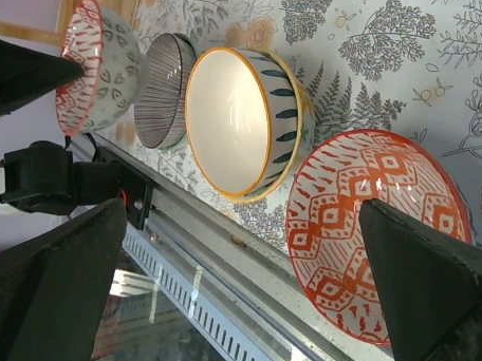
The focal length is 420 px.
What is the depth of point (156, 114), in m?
0.443
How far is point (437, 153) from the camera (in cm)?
26.0
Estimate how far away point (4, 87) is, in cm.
36.6
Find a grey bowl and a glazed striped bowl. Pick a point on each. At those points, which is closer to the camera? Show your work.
Grey bowl: at (153, 105), depth ≈ 44.8 cm
Glazed striped bowl: at (240, 95), depth ≈ 34.3 cm
Compare the depths: 34.3 < 44.8
Closer: glazed striped bowl
